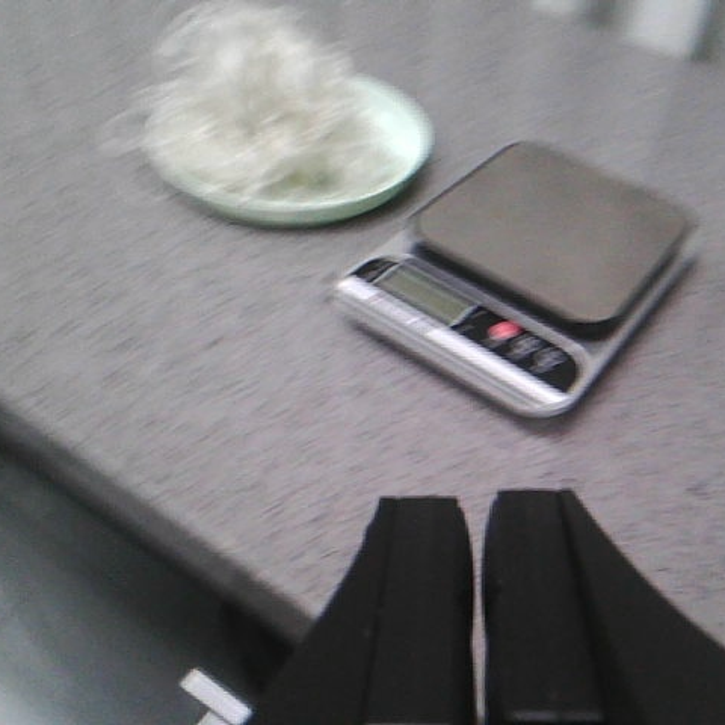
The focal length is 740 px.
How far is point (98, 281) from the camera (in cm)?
41.6
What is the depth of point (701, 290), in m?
0.47
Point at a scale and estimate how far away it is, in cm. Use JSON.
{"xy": [523, 275], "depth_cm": 40.5}
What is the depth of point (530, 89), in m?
0.65
